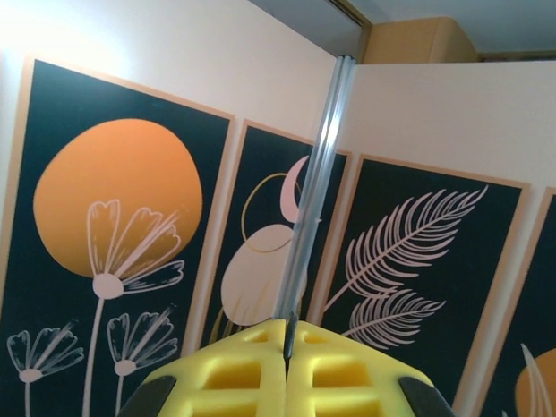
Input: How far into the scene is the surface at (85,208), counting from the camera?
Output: around 516 millimeters
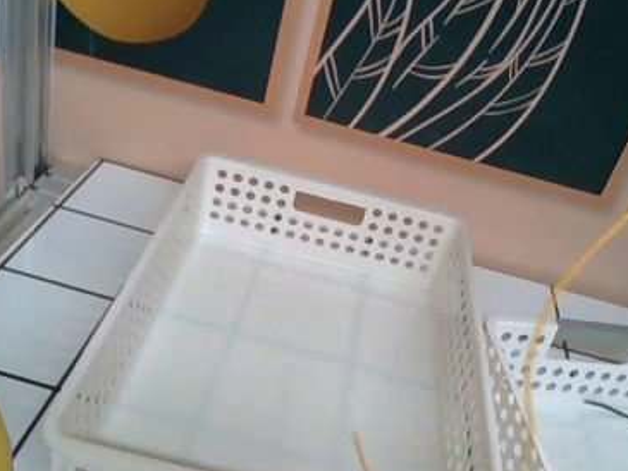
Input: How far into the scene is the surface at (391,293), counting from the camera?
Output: around 648 millimeters
